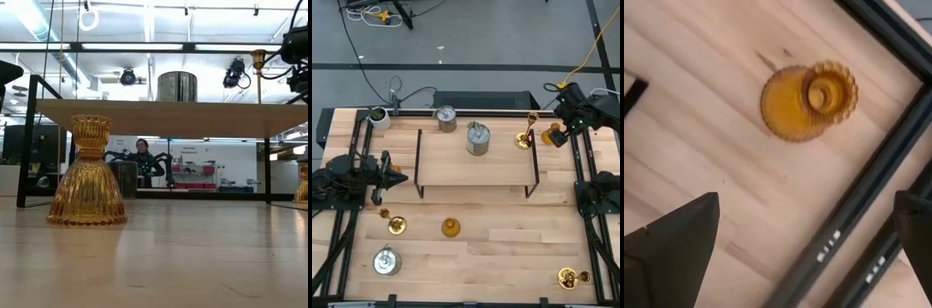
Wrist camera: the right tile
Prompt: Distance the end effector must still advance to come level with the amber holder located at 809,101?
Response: 79 mm.

